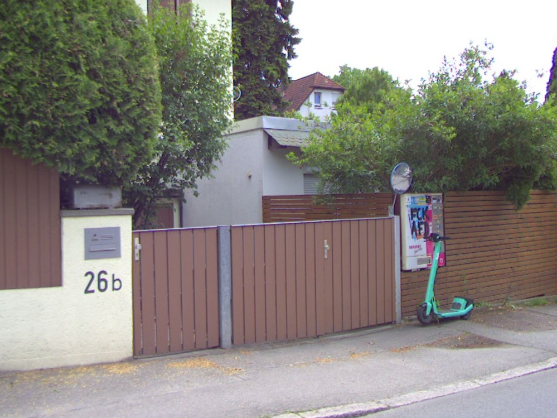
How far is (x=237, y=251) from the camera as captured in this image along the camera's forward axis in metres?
6.14

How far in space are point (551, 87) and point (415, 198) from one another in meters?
4.80

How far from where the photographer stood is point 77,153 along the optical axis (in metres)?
4.60

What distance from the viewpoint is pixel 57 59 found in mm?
4253

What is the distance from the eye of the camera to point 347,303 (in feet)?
24.0

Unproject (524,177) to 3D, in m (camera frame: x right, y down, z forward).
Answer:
(3.86, -0.49, 9.51)

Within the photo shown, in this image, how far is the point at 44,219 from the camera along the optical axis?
183 inches

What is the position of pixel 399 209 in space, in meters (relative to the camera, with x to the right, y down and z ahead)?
(1.61, 0.01, 7.90)

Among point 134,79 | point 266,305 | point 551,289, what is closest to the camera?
point 134,79

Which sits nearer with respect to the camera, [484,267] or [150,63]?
[150,63]

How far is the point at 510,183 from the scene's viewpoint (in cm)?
939

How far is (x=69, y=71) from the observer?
4.41 metres

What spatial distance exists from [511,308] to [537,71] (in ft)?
11.8

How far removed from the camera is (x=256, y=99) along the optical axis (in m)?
29.5

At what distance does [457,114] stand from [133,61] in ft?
15.3

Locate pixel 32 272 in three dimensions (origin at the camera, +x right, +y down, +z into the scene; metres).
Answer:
(-2.20, 0.55, 4.64)

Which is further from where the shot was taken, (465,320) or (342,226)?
(465,320)

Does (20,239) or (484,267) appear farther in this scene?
(484,267)

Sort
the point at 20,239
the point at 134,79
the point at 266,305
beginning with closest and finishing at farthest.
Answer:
the point at 20,239
the point at 134,79
the point at 266,305

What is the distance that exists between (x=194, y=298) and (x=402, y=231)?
339 cm

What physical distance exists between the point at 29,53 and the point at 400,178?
520cm

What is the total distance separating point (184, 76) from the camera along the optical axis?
7680mm

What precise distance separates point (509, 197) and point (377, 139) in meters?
2.70
